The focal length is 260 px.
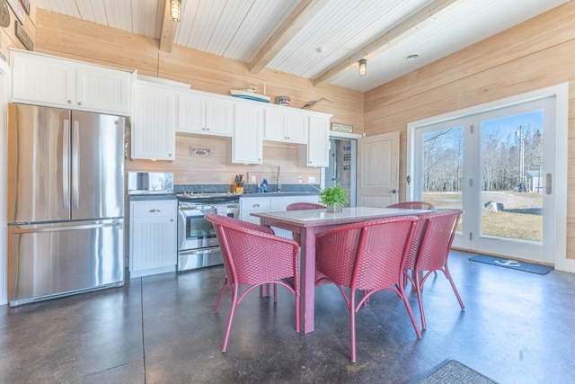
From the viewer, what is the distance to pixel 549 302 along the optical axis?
88.0 inches

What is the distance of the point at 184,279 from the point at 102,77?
7.46 feet

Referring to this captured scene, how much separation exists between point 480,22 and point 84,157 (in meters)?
4.76

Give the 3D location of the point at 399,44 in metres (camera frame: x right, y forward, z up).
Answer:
(1.61, 3.79, 2.12)

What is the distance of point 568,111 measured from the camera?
9.89ft

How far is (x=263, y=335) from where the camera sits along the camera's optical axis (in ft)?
5.75

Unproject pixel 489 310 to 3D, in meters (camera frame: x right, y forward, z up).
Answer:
(1.61, 2.10, -0.95)

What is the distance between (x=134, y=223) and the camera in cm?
295

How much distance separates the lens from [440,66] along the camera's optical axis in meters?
4.25

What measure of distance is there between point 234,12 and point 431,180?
3928 mm

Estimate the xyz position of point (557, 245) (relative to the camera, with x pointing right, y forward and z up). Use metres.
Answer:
(3.19, 3.11, -0.63)

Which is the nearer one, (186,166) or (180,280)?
(180,280)

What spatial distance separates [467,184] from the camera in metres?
4.02

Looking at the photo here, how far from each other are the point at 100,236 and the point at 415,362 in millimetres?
2812

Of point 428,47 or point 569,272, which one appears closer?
point 569,272

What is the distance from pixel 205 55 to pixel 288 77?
146 centimetres

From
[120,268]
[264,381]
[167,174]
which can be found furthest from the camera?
[167,174]

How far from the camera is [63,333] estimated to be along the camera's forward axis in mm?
1804

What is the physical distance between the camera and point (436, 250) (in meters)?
2.02

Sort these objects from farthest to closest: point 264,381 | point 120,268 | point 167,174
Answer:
1. point 167,174
2. point 120,268
3. point 264,381

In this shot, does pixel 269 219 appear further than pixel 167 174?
No

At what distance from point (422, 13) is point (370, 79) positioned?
201 cm

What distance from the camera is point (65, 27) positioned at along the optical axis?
3.09 meters
